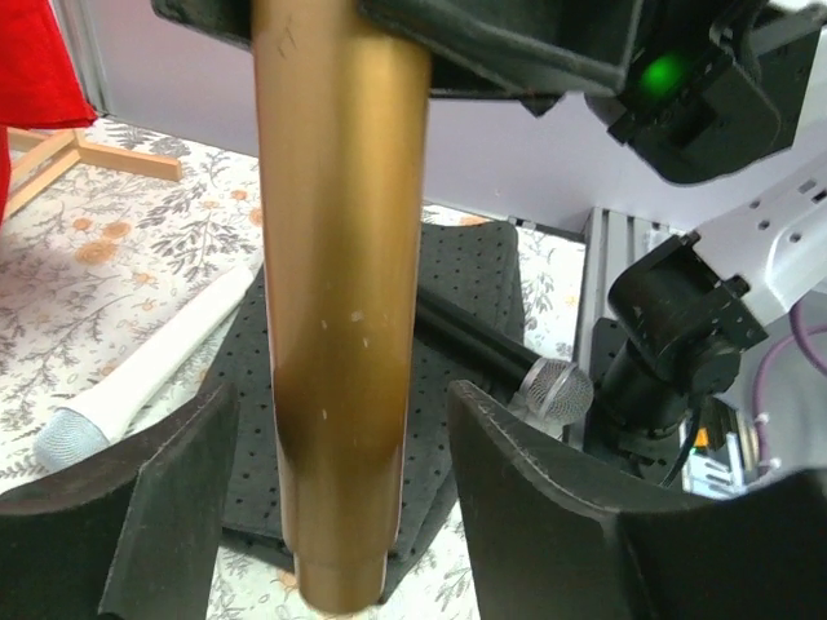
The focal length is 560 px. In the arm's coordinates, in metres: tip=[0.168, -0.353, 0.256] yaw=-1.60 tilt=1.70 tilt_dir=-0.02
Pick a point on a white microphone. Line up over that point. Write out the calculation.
White microphone: pixel (91, 420)
Going straight down, the gripper lands at: (346, 385)
Gap right in the image ≈ -0.159 m
Gap up in the image ≈ 0.124 m (measured in the arm's xy plane; from this camera angle, the point appears below the landing spot)
Image right, in the arm's axes = (cos(yaw), sin(yaw)) = (cos(-1.60), sin(-1.60)) = (-0.029, -1.000)
Image up, in the arm's axes = (-sin(yaw), cos(yaw)) = (1.000, -0.029)
Move = gap right × image right + gap up × image up = -0.159 × (-0.029, -1.000) + 0.124 × (1.000, -0.029) = (0.129, 0.155) m
New position = tip + move = (0.168, -0.353) + (0.129, 0.155) = (0.297, -0.198) m
Distance to move = √(0.129² + 0.155²) = 0.202 m
Lined up before moving (within 0.02 m)? 0.202 ≥ 0.02, so no
